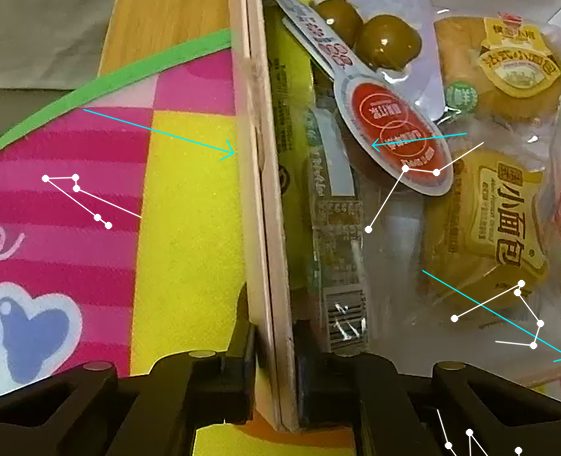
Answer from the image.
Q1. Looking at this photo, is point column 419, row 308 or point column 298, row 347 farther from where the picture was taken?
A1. point column 419, row 308

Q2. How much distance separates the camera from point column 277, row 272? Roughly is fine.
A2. approx. 5 in

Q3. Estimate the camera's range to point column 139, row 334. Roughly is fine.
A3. approx. 7 in

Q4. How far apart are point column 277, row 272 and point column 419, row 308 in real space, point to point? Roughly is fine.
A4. approx. 3 in

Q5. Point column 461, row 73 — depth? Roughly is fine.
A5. approx. 7 in

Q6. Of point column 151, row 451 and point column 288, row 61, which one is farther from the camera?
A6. point column 288, row 61

